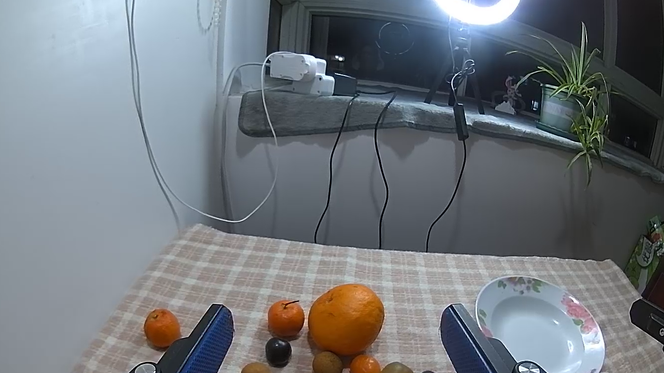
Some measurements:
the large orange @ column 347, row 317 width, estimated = 7.0 cm
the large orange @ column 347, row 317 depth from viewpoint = 25.5 cm
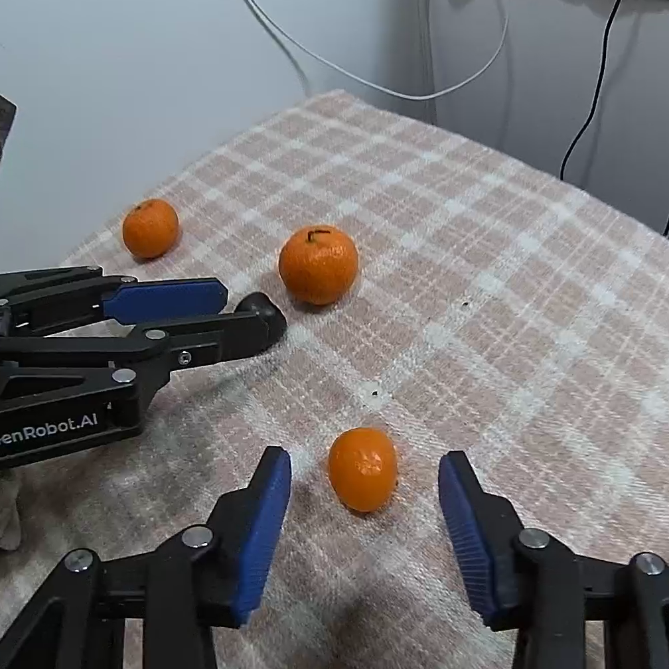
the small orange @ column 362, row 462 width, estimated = 2.3 cm
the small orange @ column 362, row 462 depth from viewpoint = 13.0 cm
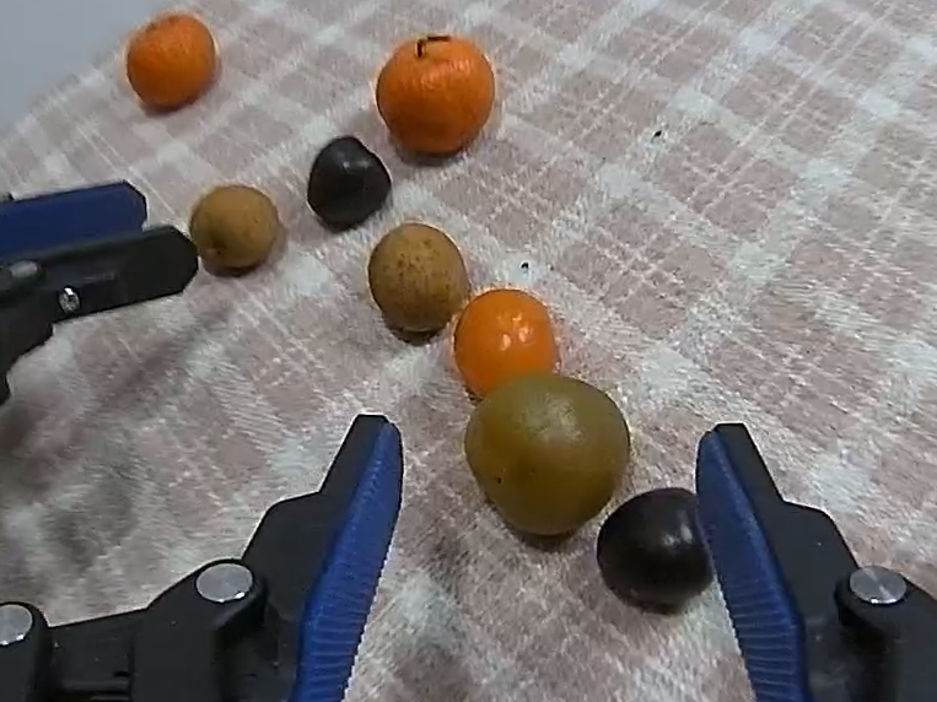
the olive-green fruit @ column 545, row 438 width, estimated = 3.2 cm
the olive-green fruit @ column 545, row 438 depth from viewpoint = 14.2 cm
